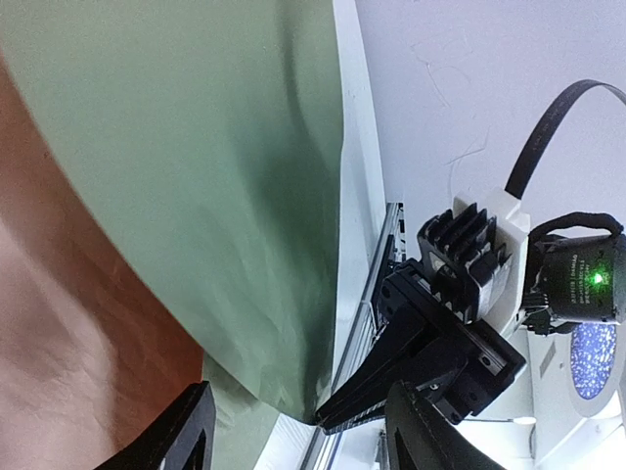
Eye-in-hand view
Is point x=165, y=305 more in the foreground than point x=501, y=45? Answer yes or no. Yes.
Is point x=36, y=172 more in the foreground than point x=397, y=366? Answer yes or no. Yes.
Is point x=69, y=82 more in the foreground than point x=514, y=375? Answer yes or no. Yes.
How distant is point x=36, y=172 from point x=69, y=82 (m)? 0.036 metres.
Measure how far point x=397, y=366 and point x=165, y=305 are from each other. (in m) 0.120 metres.
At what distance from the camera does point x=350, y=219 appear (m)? 0.448 metres.
